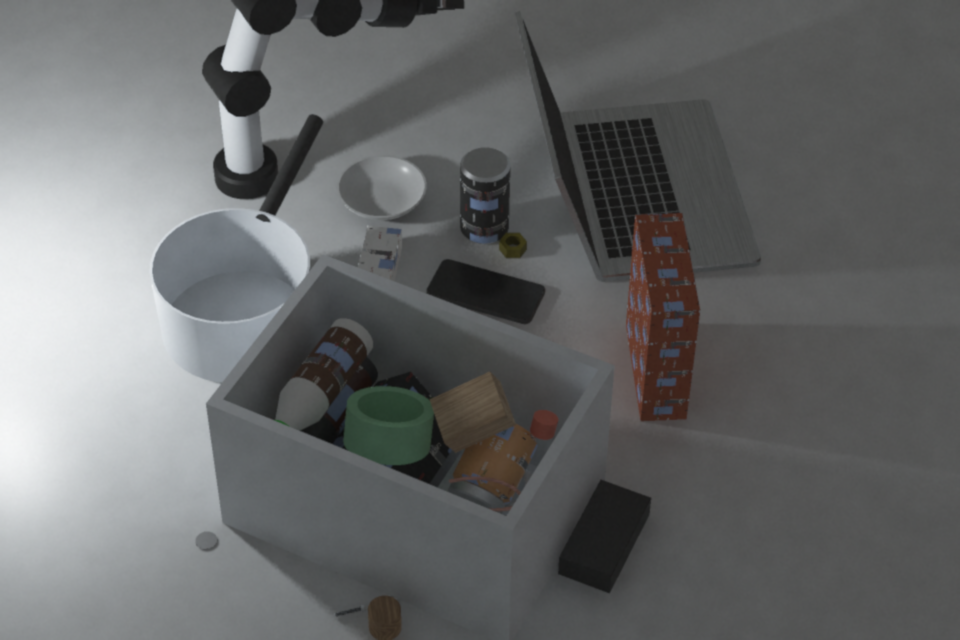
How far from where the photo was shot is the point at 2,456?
2.52m

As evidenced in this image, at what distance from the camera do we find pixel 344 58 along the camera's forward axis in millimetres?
3027

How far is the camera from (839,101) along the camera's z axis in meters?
2.97

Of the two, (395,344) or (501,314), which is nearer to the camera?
(395,344)

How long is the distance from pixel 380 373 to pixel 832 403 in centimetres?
56.7

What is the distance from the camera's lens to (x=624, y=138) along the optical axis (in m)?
2.90

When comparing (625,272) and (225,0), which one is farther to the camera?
(225,0)

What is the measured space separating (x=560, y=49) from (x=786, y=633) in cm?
104.7

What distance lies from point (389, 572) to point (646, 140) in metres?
0.83

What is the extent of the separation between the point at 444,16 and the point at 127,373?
0.81m

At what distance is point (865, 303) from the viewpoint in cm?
270.4

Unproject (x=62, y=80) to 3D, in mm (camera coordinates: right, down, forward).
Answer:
(-604, -346, 2989)

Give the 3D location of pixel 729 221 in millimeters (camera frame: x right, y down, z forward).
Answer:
(336, -133, 2788)

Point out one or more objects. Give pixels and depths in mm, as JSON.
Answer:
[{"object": "bottle", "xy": [323, 374], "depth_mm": 2371}, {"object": "cylinder", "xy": [384, 618], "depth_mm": 2324}]

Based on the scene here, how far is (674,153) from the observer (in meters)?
2.88

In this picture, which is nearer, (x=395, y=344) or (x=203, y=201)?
(x=395, y=344)

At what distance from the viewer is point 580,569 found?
2.38m

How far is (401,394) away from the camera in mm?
2377
